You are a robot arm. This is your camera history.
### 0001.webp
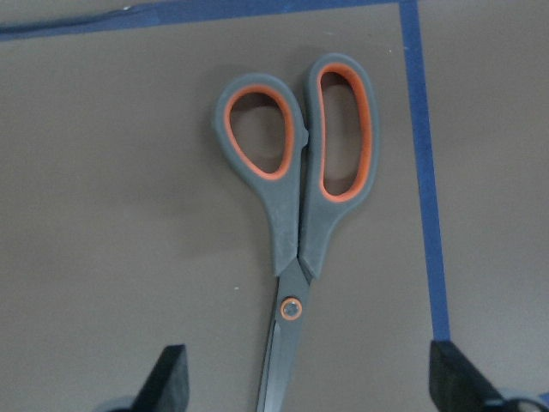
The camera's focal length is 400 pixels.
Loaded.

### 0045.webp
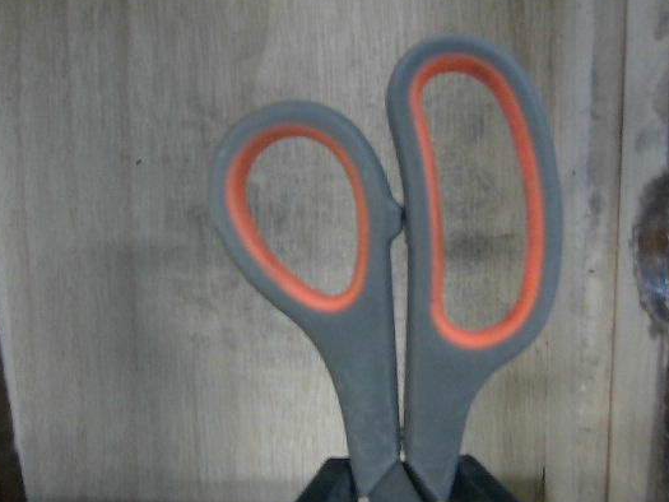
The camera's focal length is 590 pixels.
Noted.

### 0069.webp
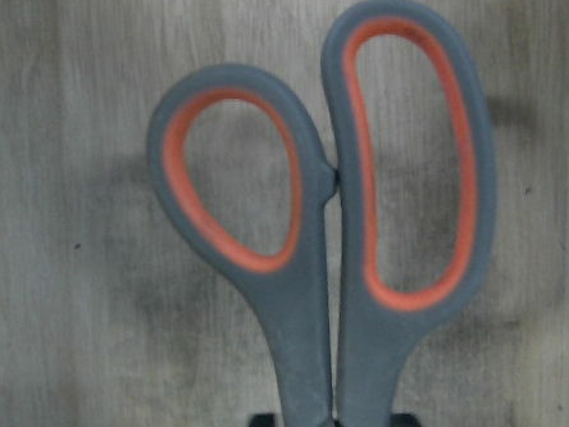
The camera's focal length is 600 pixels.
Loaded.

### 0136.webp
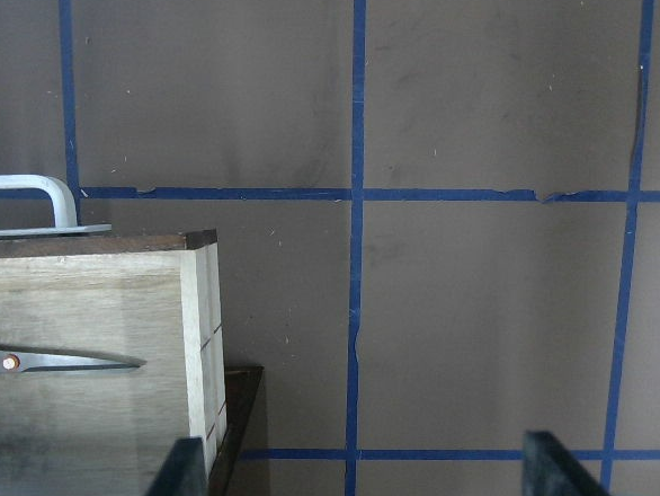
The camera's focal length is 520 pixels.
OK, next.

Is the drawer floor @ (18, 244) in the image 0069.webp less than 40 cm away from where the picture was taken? Yes
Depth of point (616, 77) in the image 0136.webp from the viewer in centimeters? Seen from the camera, point (616, 77) in the image 0136.webp lies at a depth of 44.1 cm.
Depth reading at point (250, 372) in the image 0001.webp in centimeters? The range from the camera to point (250, 372) in the image 0001.webp is 19.8 cm.
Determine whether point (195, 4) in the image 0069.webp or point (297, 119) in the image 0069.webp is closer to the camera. Of point (195, 4) in the image 0069.webp and point (297, 119) in the image 0069.webp, the one in front from the camera's view is point (297, 119) in the image 0069.webp.
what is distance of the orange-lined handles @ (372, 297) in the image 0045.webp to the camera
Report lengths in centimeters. The estimated depth of the orange-lined handles @ (372, 297) in the image 0045.webp from the camera is 13.8 cm.
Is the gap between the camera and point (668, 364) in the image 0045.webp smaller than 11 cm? No
